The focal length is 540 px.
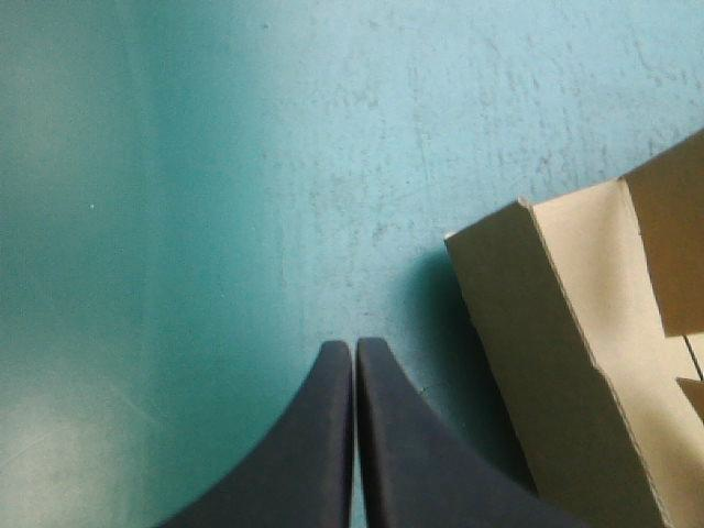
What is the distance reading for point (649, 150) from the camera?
1.115ft

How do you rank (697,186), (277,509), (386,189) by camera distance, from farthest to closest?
1. (386,189)
2. (697,186)
3. (277,509)

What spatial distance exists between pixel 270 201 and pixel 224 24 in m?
0.110

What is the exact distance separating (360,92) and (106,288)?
0.583 feet

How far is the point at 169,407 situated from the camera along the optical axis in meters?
0.273

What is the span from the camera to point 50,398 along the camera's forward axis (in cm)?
26.7

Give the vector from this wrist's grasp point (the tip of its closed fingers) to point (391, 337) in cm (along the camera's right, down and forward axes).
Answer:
(2.2, 2.3, 17.5)

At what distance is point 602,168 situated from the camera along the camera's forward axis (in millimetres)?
333

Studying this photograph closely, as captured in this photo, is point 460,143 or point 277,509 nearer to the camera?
point 277,509

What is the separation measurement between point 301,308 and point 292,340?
17 mm

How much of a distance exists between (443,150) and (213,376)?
18.1 cm

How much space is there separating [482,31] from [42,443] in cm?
33.3

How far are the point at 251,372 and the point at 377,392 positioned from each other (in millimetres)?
202

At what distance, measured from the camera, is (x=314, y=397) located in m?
0.091

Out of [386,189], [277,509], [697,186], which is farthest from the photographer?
[386,189]

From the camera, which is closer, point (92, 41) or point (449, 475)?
point (449, 475)

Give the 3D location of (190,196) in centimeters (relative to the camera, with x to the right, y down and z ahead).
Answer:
(-8.5, -2.2, 29.6)

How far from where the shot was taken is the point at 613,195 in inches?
10.47

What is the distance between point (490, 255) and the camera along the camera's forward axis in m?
0.251

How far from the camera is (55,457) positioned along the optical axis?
26.2cm

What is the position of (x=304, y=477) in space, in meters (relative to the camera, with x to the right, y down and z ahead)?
(-0.005, 0.030, 0.069)

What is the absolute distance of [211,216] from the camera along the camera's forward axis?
0.296m

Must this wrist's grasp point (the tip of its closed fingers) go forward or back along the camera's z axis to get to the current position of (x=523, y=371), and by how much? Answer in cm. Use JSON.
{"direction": "forward", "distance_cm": 13.7}

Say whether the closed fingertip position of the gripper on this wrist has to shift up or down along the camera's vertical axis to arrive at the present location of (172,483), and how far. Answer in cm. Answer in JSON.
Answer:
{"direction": "down", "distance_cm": 8.8}

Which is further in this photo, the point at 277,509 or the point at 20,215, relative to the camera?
the point at 20,215

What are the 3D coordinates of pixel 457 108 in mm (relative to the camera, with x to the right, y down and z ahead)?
(66, -78, 329)

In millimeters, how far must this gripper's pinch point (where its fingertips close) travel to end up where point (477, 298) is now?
169
